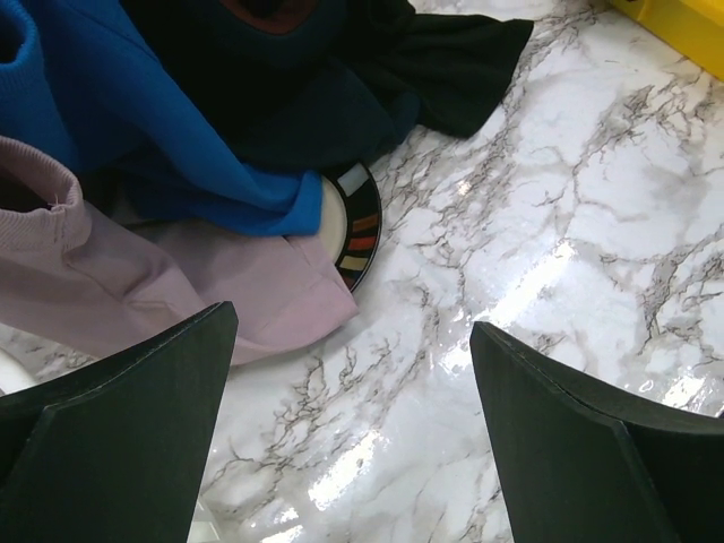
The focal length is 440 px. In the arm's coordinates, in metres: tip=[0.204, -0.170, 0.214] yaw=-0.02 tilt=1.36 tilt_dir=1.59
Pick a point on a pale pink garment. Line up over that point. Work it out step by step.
Pale pink garment: at (170, 283)
Where the gripper would land: (396, 428)
Error right in the picture ≈ -0.162 m
Error up in the picture ≈ 0.098 m
Picture right, in the arm's axes = (cos(yaw), sin(yaw)) = (cos(-0.02), sin(-0.02)) = (1.000, -0.020)
Picture up, in the arm's axes = (-sin(yaw), cos(yaw)) = (0.020, 1.000)
Move = error right × picture right + error up × picture up = -0.162 × (1.000, -0.020) + 0.098 × (0.020, 1.000) = (-0.160, 0.101) m
Target = tip + move = (0.204, -0.170) + (-0.160, 0.101) = (0.044, -0.069) m
Distance to move = √((-0.160)² + 0.101²) = 0.189 m
Lined up to begin with (within 0.02 m)? 0.189 ≥ 0.02, so no
